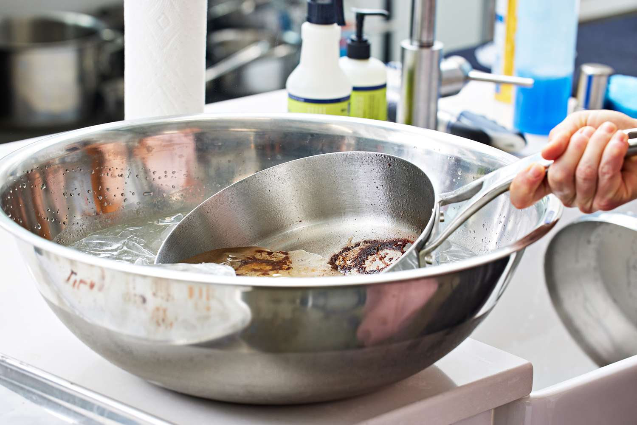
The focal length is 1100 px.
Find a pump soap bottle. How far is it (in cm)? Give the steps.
Pixel: (365, 72)
Opposite edges: (359, 9), (370, 117)
Apparent span = √((370 - 359)² + (117 - 9)²) = 109 px
Real span ≈ 15.5 cm
Distance = focal length × real span / apparent span = 1100 × 15.5 / 109 = 156.4 cm
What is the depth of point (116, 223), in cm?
125.8
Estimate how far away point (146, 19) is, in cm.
136.8
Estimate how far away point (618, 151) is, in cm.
99.9
